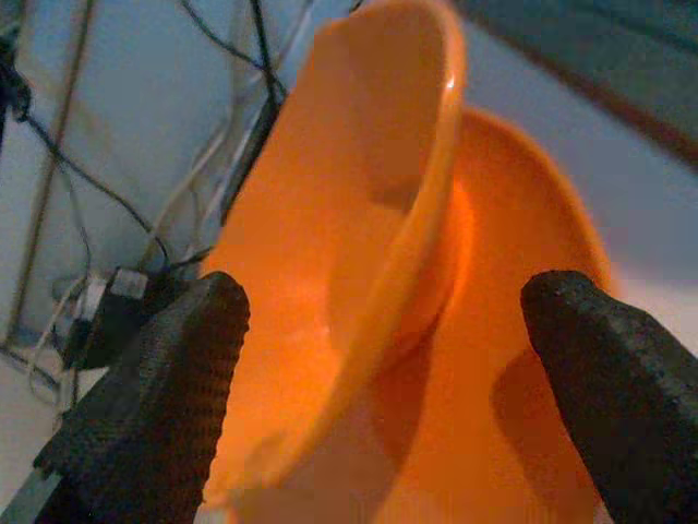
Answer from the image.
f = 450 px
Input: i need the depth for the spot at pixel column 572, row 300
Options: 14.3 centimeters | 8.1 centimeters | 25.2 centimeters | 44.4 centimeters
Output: 8.1 centimeters
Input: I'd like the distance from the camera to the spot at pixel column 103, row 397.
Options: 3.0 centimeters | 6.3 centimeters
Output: 6.3 centimeters
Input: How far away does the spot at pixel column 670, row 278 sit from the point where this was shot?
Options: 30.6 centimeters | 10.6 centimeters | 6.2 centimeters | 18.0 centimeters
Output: 10.6 centimeters
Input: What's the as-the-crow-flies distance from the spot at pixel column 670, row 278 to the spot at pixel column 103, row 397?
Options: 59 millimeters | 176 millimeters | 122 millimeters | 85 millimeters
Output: 122 millimeters
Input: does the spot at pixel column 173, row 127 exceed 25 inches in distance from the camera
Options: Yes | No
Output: No
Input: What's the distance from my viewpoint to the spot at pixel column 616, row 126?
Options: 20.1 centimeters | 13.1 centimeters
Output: 13.1 centimeters
